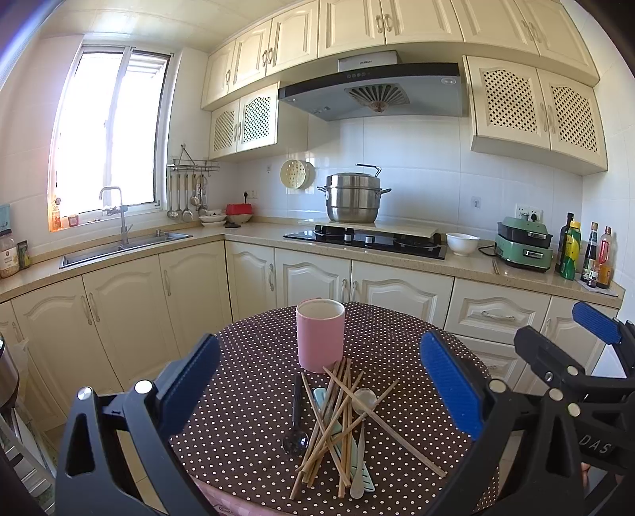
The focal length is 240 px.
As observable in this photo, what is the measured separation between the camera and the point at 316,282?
1.073 metres

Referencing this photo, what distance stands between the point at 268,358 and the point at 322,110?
1382 millimetres

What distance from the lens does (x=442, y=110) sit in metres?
0.994

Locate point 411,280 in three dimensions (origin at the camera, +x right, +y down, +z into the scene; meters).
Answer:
(0.333, 0.052, 0.838)

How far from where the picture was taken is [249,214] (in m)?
1.877

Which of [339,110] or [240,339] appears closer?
[240,339]

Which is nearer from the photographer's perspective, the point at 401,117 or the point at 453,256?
the point at 453,256

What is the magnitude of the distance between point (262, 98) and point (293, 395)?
5.416ft

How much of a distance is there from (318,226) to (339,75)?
79.7 cm

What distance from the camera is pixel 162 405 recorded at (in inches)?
2.28

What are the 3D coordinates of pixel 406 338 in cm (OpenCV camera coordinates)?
(18.5, 15.5, 47.8)

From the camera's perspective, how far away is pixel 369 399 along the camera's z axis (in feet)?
1.024

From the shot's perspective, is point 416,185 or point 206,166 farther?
point 206,166

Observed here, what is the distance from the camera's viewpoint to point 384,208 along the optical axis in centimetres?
138.9

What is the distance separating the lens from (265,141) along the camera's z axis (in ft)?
4.474

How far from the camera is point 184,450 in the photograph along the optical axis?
204 millimetres

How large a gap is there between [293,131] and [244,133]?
1.138 ft

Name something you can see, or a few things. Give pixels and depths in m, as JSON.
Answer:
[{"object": "white bowl", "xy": [462, 243], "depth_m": 0.855}, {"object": "green appliance", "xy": [524, 246], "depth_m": 0.677}, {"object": "sink", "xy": [119, 244], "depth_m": 1.146}, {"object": "pale green utensil", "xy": [354, 452], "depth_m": 0.229}, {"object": "brown dotted cloth", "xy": [246, 401], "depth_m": 0.312}, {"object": "pink cup", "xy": [320, 335], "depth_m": 0.371}]
